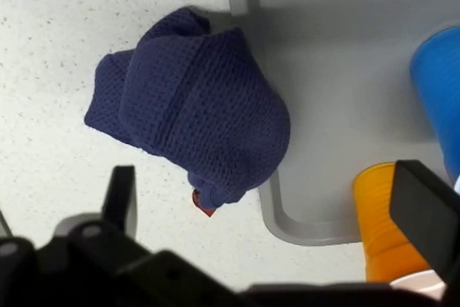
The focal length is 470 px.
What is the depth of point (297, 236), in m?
0.492
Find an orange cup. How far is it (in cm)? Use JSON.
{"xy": [394, 259], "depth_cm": 35.6}
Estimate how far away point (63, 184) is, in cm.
46.6
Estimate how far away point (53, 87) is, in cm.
38.5
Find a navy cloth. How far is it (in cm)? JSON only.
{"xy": [186, 103], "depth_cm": 28.9}
